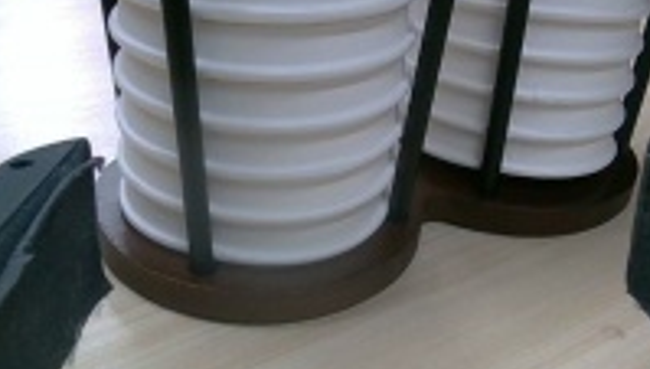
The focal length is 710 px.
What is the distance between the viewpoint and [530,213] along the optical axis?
0.237m

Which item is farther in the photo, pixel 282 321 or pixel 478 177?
pixel 478 177

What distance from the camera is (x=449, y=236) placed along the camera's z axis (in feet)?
0.784

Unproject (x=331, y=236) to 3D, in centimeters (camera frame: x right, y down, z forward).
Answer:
(0.2, 1.4, 20.1)

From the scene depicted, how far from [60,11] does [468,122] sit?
28.8 cm

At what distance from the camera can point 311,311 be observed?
198 mm

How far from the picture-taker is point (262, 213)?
0.619ft

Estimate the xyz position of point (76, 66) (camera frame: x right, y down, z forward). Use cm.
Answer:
(-12.4, -5.9, 34.4)

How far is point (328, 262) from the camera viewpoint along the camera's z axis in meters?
0.202

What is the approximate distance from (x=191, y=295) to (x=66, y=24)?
265 mm

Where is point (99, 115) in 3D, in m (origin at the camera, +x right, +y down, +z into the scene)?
(-0.097, -0.030, 0.298)

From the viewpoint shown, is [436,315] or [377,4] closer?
[377,4]

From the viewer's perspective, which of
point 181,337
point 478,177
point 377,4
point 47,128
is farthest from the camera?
point 47,128

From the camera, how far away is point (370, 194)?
0.203 meters

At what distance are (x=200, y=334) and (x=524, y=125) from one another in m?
0.121

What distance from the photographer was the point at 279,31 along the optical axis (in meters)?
0.162

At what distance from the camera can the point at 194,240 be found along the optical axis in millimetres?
188

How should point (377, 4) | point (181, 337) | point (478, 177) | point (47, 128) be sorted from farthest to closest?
point (47, 128), point (478, 177), point (181, 337), point (377, 4)

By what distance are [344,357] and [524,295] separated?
0.062 meters

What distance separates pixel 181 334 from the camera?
189 mm

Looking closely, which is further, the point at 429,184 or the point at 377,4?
the point at 429,184

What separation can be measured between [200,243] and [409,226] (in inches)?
2.72

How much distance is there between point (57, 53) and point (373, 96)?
231 mm
